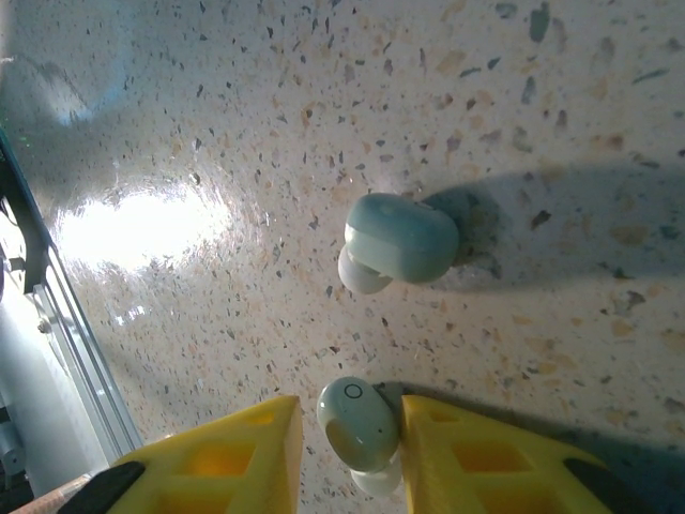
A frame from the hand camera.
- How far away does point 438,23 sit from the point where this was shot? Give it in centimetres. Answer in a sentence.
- It's roughly 7.3 centimetres from the lens.
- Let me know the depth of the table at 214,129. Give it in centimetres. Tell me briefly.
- 12.4 centimetres.
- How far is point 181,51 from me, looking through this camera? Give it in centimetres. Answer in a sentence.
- Its depth is about 12.8 centimetres.
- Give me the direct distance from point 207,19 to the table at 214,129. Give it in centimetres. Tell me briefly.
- Just about 2.9 centimetres.
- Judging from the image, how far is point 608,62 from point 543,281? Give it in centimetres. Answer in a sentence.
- I'd say 3.3 centimetres.
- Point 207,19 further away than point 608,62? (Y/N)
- Y.
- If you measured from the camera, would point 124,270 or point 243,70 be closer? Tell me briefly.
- Point 243,70, by the look of it.
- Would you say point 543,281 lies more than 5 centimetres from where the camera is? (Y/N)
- Y.
